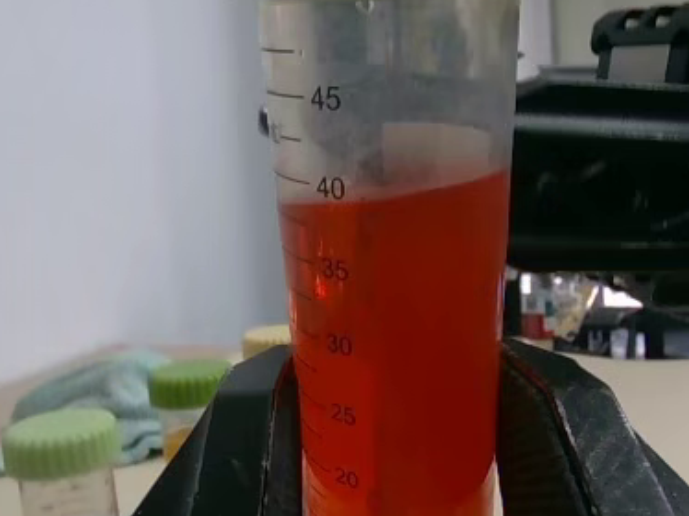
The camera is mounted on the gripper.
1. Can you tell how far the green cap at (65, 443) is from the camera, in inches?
Its depth is about 8.4 inches.
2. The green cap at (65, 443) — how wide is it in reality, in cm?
Just about 3.4 centimetres.
